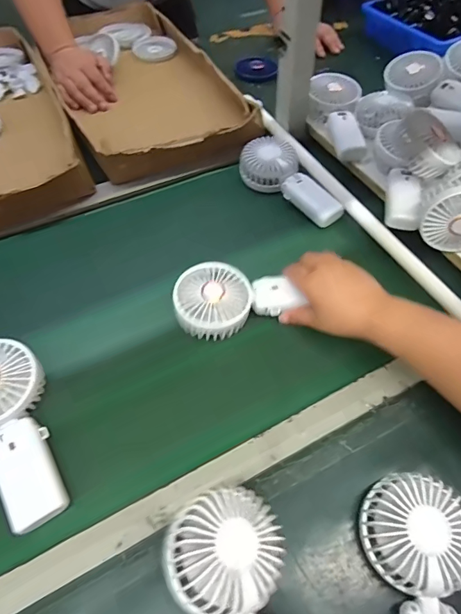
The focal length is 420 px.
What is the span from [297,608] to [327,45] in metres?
0.96

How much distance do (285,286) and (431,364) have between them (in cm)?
18.3

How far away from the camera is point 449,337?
14.65 inches

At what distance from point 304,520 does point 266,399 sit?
0.626 feet

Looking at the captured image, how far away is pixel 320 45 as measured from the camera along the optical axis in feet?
2.85

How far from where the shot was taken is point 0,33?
0.81m

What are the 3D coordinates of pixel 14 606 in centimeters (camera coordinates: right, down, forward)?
(-17.0, 23.6, 35.6)

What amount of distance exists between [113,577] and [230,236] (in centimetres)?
40.0

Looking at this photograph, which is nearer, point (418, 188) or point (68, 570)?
point (68, 570)

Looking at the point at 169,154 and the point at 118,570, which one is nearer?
the point at 118,570

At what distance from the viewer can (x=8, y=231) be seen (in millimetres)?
597

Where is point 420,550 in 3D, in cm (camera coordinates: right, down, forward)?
(14.6, 18.6, 32.7)

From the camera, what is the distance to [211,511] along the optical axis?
0.33m

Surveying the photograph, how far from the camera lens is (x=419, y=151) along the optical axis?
517mm

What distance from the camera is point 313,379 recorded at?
549mm

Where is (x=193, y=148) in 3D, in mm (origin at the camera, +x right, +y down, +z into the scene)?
(-54, -239, 626)

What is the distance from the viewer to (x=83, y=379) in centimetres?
52.1

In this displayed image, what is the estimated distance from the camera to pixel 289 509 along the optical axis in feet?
1.27

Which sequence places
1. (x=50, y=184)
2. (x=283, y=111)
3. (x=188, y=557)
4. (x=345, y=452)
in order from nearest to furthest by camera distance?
1. (x=188, y=557)
2. (x=345, y=452)
3. (x=50, y=184)
4. (x=283, y=111)

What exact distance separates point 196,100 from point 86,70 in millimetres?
200

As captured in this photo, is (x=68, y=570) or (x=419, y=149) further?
(x=419, y=149)

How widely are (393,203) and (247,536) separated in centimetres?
43.1

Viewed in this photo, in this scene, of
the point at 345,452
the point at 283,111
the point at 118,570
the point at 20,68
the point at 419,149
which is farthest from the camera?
the point at 20,68
